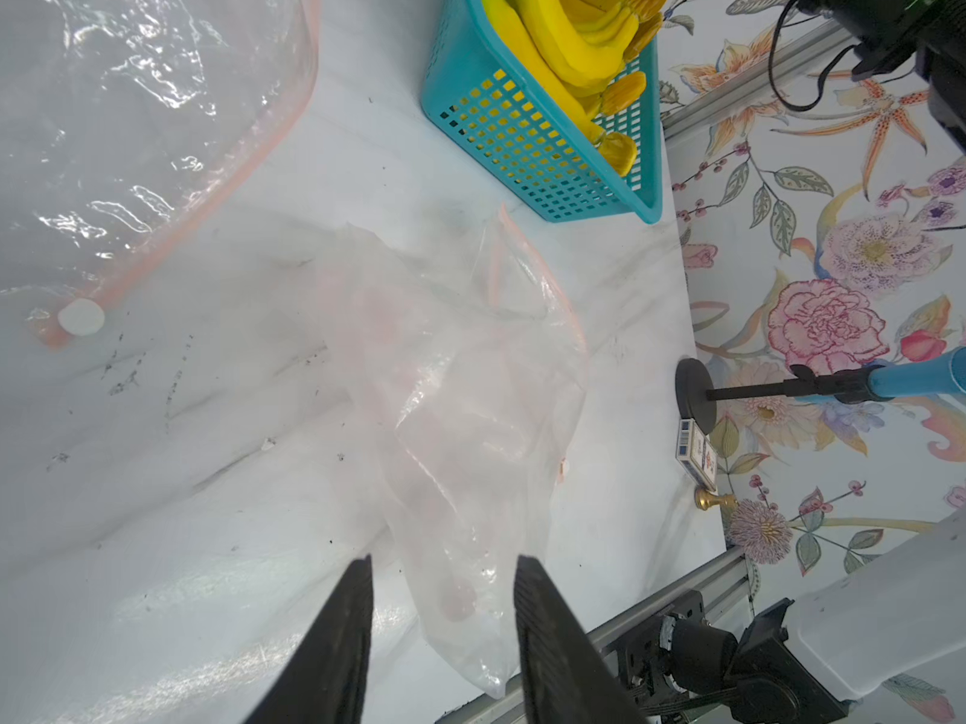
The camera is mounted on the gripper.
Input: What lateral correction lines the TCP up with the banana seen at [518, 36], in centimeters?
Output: 5.9 right
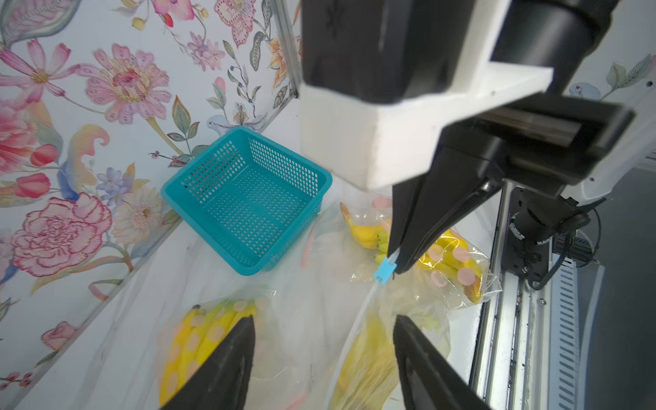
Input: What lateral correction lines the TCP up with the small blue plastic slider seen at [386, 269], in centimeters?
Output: 3.6 right
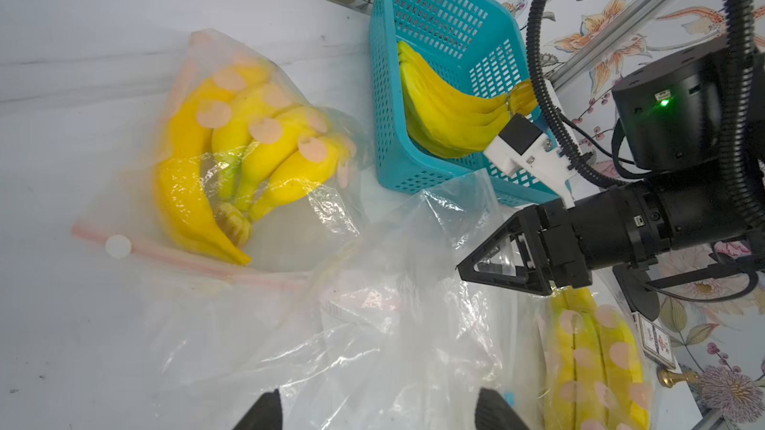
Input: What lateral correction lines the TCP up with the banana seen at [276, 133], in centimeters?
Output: 8.2 left
